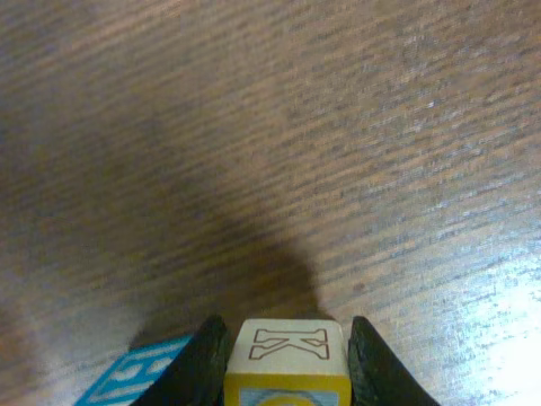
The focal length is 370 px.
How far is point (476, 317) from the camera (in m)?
0.11
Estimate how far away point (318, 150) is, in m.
0.11
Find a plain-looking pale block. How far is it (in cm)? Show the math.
Location: (286, 371)
Endpoints: (229, 362), (346, 362)
Span in the image = 346 - 229 = 117 px
Actual span: about 2.7 cm
Depth = focal length * actual span / span in the image = 370 * 2.7 / 117 = 8.5 cm
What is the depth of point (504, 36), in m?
0.10
